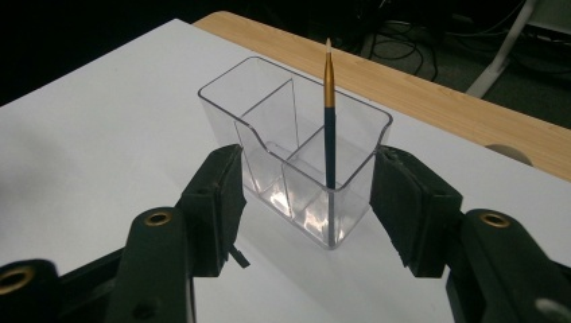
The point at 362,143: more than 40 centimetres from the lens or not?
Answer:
Nope
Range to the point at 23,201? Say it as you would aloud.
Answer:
Thirty centimetres
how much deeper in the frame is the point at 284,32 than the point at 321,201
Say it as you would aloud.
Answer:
Thirty-two centimetres
